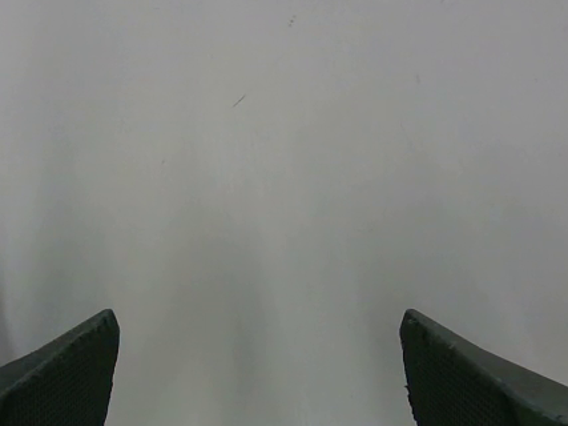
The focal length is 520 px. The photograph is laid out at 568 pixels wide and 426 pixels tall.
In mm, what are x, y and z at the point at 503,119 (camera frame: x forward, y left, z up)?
(266, -109, 46)

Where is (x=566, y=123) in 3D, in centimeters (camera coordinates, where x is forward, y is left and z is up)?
(25.4, -13.4, 4.2)

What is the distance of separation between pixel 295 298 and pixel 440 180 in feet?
0.310

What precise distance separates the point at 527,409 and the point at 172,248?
25.3 cm

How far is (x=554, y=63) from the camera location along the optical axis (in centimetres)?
26.8

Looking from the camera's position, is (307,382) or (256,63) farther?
(256,63)

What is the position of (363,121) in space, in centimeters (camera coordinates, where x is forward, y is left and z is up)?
(29.4, -4.4, 5.0)

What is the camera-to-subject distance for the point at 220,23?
0.366 meters

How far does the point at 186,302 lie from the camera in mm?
291

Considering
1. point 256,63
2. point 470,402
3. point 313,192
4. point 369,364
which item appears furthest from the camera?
point 256,63

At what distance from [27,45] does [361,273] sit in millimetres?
362

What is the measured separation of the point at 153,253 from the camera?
12.30 inches

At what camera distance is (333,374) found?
0.246 metres

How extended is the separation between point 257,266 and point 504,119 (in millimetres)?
147

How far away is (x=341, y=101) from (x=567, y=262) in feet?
0.478

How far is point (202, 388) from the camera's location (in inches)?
10.53

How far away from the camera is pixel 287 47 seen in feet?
1.100

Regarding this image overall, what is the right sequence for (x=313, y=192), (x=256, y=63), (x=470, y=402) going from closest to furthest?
1. (x=470, y=402)
2. (x=313, y=192)
3. (x=256, y=63)

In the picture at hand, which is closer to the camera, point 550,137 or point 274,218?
point 550,137

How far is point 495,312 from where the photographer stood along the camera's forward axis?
0.232m

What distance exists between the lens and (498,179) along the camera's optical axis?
10.05 inches

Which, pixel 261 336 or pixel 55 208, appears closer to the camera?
pixel 261 336

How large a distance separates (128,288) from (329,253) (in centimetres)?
12.6
